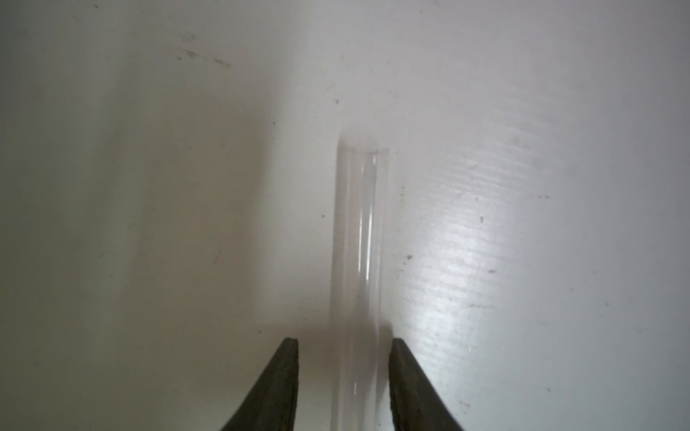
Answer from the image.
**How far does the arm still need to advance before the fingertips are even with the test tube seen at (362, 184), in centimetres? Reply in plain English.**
Measured along the approach axis, the fingertips are short of the test tube seen at (362, 184) by 2.7 centimetres.

